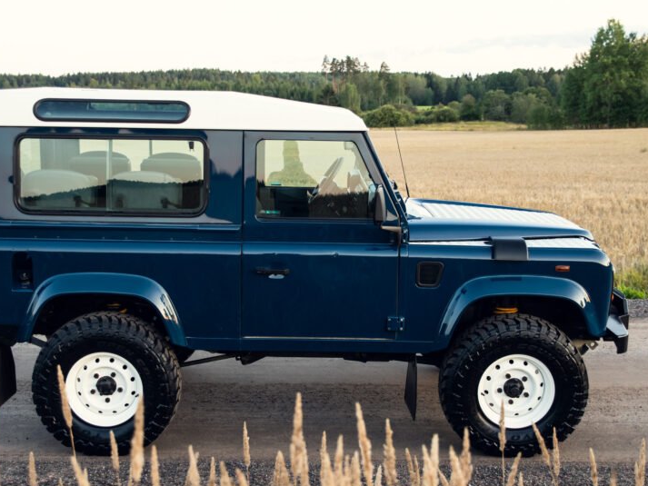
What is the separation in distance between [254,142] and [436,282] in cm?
141

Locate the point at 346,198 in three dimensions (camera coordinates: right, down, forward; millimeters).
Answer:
(140, -276, 5046)

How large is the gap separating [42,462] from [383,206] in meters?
2.58

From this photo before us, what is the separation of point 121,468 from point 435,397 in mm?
2535

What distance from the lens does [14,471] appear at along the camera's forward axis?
473 centimetres

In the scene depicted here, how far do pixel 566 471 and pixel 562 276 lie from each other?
1170mm

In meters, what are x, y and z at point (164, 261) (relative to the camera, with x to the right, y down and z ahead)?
(-0.98, 0.11, 4.95)

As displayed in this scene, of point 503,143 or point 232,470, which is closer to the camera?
point 232,470

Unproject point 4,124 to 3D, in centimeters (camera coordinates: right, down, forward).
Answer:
(-194, -72, 486)

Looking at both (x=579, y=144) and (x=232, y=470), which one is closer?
(x=232, y=470)

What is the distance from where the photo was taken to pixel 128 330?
489 centimetres

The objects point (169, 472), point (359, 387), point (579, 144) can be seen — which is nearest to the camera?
point (169, 472)

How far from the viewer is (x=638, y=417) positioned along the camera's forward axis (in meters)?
5.81

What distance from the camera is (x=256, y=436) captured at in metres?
5.32

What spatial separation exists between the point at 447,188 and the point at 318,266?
67.1 ft

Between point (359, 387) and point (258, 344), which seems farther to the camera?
point (359, 387)

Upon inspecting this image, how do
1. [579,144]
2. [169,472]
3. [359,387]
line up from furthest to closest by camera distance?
[579,144]
[359,387]
[169,472]

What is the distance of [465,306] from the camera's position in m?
4.98

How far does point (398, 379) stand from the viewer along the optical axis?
21.8ft

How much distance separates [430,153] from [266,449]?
43821 mm

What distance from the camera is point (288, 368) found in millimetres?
6863

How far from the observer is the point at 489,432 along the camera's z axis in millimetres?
5059

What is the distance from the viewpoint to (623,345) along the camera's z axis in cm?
531
